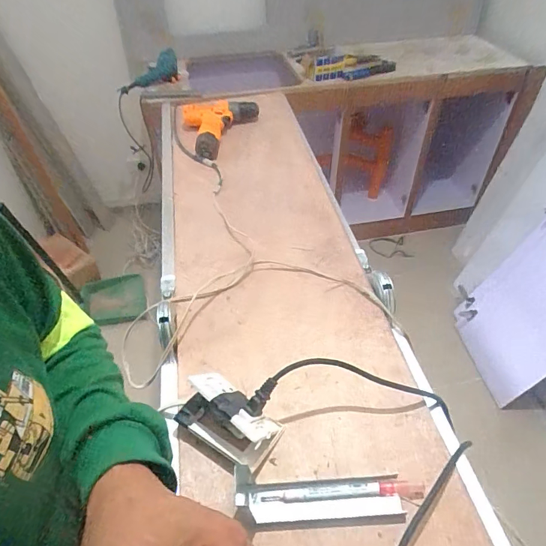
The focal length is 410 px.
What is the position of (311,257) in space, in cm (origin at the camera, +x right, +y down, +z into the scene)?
(6.5, -2.7, 69.5)

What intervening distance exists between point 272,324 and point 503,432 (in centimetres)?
132.6

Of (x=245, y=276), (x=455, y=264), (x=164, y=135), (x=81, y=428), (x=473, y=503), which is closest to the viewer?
(x=81, y=428)

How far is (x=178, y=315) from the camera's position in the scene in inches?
24.41

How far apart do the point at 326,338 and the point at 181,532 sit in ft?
1.267

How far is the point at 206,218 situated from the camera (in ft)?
2.579

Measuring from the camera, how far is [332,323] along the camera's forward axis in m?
0.599

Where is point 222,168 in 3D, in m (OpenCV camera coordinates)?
(-0.109, -0.228, 0.890)

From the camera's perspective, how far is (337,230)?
2.460 feet

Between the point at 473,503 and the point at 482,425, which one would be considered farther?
the point at 482,425

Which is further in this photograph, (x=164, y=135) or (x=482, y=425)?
(x=482, y=425)

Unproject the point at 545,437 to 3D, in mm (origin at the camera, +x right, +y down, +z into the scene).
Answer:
(940, 568, 1406)

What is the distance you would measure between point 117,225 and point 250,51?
1.065 m

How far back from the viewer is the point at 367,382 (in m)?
0.520

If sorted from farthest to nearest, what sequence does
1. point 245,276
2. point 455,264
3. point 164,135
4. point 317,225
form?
point 455,264
point 164,135
point 317,225
point 245,276

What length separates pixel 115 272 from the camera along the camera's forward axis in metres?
2.086

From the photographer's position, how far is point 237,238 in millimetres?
730

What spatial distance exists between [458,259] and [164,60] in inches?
60.50

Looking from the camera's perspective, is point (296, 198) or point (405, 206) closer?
point (296, 198)

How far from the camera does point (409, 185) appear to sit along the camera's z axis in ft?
6.827

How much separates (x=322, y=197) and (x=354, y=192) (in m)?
1.449

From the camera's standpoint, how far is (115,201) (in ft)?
6.873

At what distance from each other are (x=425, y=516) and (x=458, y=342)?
1396mm
